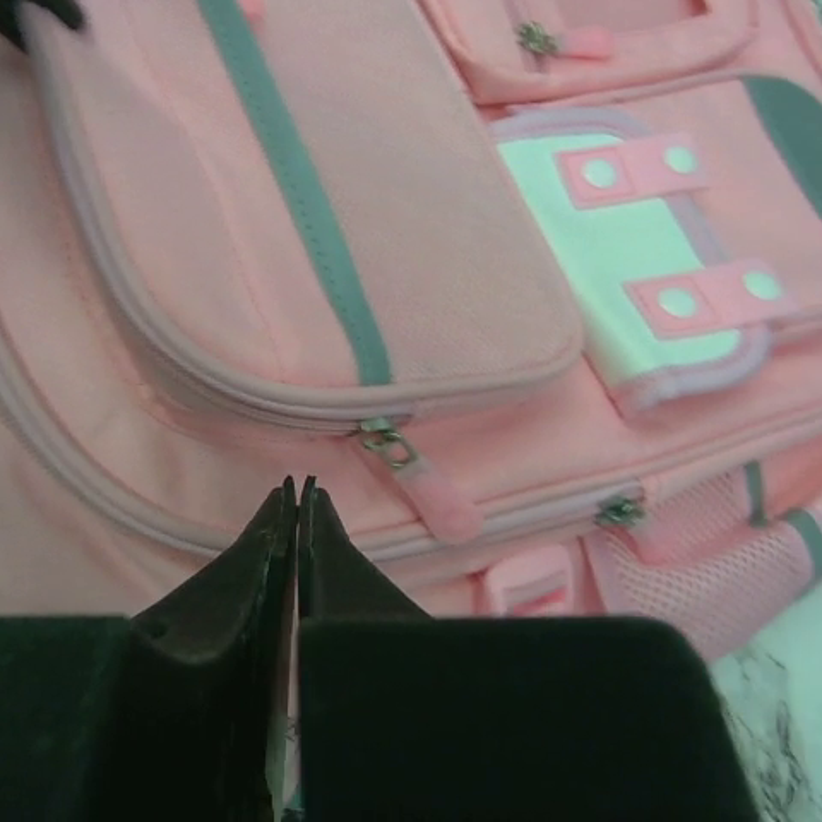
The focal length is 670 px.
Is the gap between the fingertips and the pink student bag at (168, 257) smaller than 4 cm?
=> no
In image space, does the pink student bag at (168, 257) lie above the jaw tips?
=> yes
